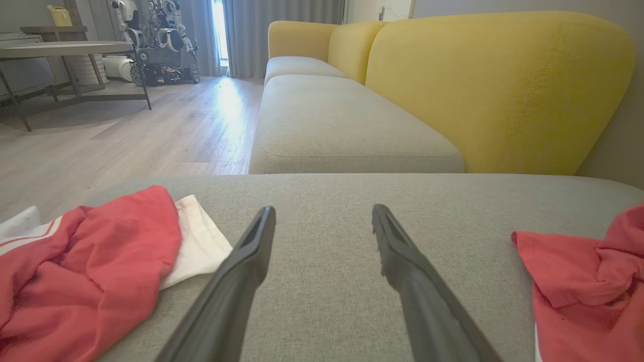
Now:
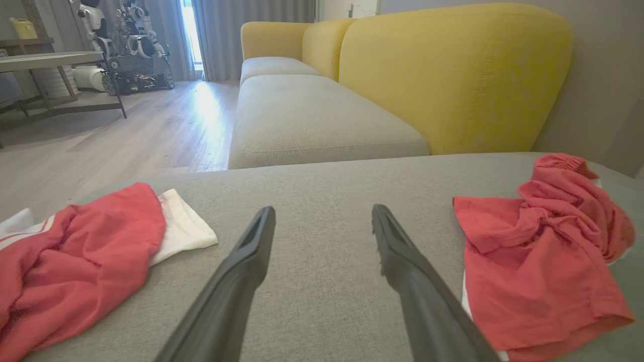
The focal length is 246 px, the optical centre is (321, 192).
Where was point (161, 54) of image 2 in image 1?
[189, 48]
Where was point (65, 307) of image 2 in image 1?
[58, 340]
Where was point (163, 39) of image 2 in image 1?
[192, 34]
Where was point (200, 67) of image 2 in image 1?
[226, 63]
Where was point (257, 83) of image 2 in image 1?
[282, 83]
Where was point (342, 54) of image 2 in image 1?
[371, 57]
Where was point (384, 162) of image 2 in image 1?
[422, 178]
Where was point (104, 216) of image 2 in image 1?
[114, 225]
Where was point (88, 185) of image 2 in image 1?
[108, 174]
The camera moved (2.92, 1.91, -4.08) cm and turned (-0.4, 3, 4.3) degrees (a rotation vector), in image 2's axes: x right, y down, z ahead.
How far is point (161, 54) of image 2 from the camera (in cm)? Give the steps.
Match in image 1: (189, 48)
Lens distortion: small
With the camera's turn undone = (189, 48) rotated by (0.4, -3, -4.3) degrees = (160, 52)
Shift in y = 52 - 54 = -2 px, too small to triangulate
Depth by eye ≈ 265.1 cm
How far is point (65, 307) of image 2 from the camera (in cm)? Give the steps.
Match in image 1: (58, 340)
Lens distortion: too large to triangulate
Depth by eye ≈ 18.4 cm
